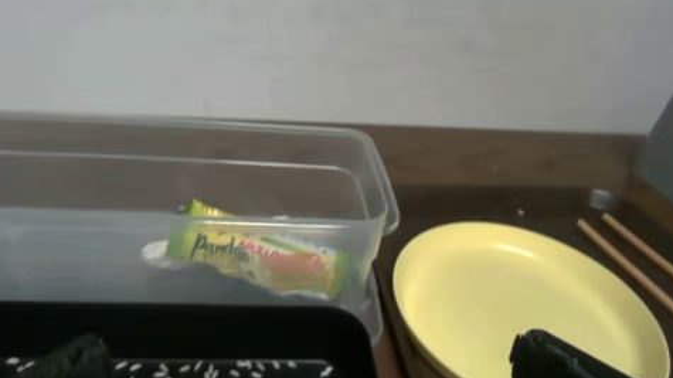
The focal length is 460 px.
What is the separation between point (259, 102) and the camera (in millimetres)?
591

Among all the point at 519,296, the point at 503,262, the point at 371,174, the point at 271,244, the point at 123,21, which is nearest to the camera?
the point at 271,244

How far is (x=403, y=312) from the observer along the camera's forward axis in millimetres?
323

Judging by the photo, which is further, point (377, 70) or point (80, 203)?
point (377, 70)

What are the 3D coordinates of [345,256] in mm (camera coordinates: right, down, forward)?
(4, 40, 268)

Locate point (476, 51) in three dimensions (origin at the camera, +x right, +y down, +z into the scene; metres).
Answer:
(0.177, -0.174, 0.596)

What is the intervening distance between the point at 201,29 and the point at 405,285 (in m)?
0.39

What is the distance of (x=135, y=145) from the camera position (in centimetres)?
35.0

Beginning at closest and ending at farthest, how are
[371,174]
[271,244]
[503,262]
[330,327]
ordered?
[271,244] → [330,327] → [371,174] → [503,262]

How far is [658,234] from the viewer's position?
455 millimetres

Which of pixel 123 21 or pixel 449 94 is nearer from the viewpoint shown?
pixel 123 21

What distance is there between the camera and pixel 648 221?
47.0 centimetres

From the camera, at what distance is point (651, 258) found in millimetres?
426

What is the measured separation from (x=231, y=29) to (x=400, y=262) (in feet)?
1.16

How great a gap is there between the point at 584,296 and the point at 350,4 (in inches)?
15.44

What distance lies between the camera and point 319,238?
257mm

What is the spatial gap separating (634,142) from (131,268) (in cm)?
68.6

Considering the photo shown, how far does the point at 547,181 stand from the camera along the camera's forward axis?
0.54 meters

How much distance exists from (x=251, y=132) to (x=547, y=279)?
26.7 cm

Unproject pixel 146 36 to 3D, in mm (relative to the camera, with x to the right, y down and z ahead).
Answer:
(-225, -181, 531)

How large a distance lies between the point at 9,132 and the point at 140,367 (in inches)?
8.18

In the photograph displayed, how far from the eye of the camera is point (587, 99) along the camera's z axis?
2.138 feet

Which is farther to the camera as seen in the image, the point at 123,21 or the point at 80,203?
the point at 123,21
